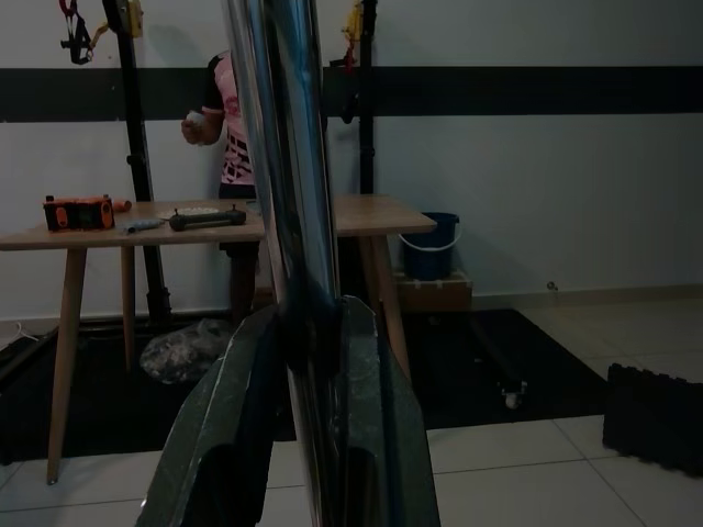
For the wooden desk seen at (198, 236) versus the surface at (276, 19), closer to the camera is the surface at (276, 19).
For the surface at (247, 337) versus the surface at (111, 223), closer to the camera is the surface at (247, 337).
For the surface at (51, 215) versus the surface at (212, 380), closer to the camera is the surface at (212, 380).
